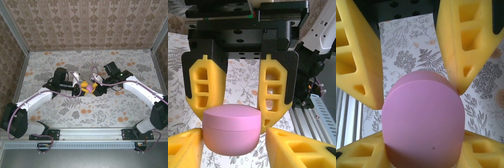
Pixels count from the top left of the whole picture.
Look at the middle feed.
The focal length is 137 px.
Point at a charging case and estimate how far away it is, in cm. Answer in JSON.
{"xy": [231, 131], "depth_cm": 7.6}
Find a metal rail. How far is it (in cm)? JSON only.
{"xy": [318, 112], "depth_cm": 40.2}
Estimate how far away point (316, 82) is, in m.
0.50
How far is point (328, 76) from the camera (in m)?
0.56
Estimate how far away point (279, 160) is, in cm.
6.5
